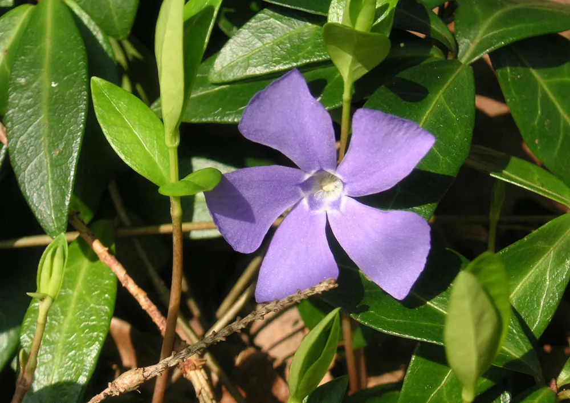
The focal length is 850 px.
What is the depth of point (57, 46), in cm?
13.6
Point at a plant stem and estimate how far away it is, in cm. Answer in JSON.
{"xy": [33, 353], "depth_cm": 12.5}
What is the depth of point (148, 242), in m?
0.155
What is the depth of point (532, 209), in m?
0.170
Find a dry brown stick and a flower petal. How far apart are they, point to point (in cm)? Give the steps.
Dry brown stick: at (119, 272), depth ≈ 13.6 cm
Flower petal: at (292, 123), depth ≈ 12.0 cm
Gap across the image ≈ 3.6 cm
Depth gap = 13.6 − 12.0 = 1.6 cm
Straight-line distance = √(gap across the image² + depth gap²) = √(3.6² + 1.6²) = 3.9 cm
